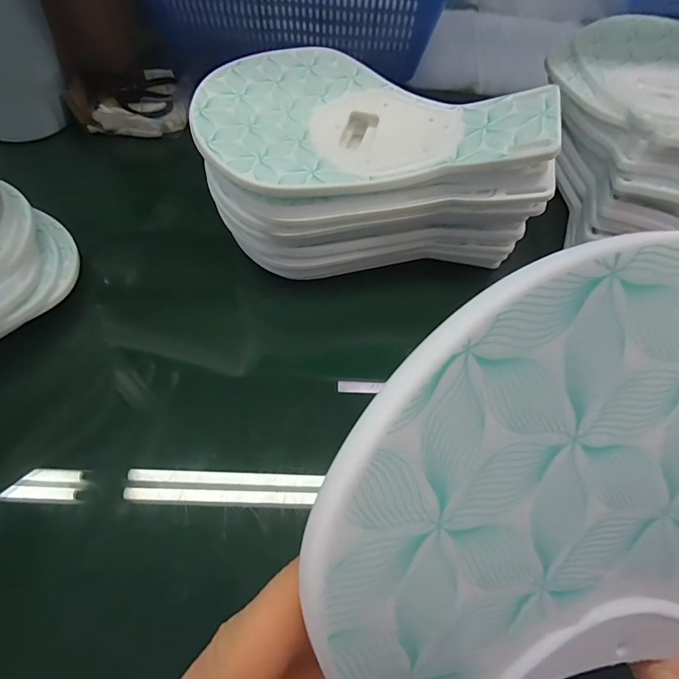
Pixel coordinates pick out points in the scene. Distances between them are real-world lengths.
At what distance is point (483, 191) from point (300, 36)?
35.4cm

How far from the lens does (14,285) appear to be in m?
0.31

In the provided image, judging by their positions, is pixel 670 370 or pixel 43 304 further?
pixel 43 304

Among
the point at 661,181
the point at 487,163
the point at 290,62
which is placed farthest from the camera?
the point at 290,62

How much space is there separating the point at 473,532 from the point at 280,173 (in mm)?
252

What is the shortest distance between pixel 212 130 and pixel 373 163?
11.5cm

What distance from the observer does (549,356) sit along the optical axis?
0.292 feet

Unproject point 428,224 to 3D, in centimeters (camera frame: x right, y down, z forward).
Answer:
(7.2, -9.3, 34.0)

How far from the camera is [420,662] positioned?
93 millimetres

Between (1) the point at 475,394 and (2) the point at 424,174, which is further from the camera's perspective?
(2) the point at 424,174

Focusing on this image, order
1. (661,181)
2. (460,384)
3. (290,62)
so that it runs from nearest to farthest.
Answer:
(460,384) < (661,181) < (290,62)

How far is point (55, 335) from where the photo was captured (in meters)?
0.39

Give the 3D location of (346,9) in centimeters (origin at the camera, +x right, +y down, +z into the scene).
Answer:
(0.8, -37.7, 47.8)

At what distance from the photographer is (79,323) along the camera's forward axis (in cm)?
40.5

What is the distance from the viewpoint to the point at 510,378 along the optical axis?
0.09m

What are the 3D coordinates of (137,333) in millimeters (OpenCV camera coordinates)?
(-377, -12, 782)

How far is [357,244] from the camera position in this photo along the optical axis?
13.88 inches

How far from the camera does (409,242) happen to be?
0.37m

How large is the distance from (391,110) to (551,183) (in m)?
0.14

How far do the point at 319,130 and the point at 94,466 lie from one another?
41.40 inches

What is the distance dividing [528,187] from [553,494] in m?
0.26

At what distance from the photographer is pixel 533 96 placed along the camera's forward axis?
290mm

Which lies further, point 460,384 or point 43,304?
point 43,304
